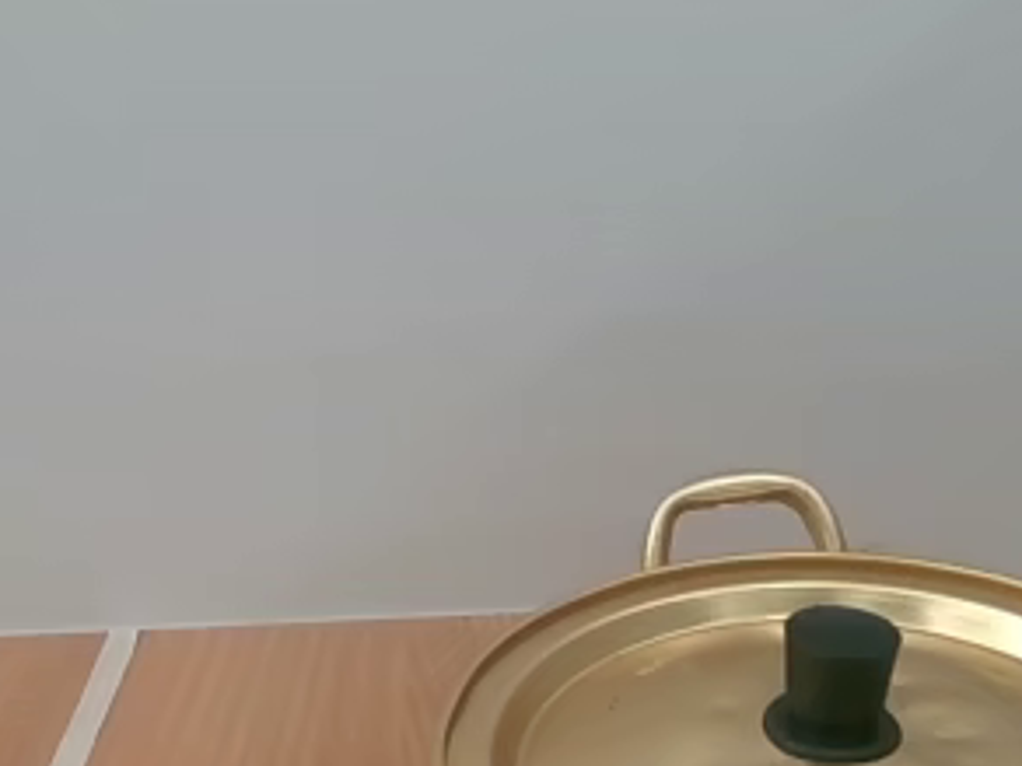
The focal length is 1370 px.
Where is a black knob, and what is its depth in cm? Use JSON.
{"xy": [831, 715], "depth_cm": 27.2}
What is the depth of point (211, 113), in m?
0.429
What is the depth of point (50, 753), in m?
0.443
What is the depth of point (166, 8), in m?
0.416
